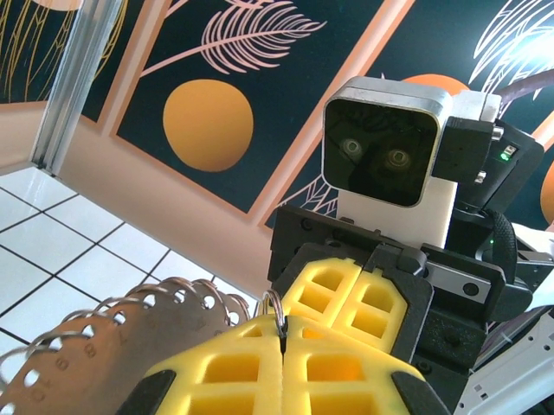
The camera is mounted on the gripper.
### From the camera's point of view, is the spot at pixel (448, 38) more than 80 centimeters away? True or false?
False.

### What's the spatial distance between the spot at pixel (280, 252) and the spot at pixel (380, 283)? Give it in cm.
6.1

### Would you say the spot at pixel (133, 118) lies more than 100 centimeters from where the camera is? True or false?
False.

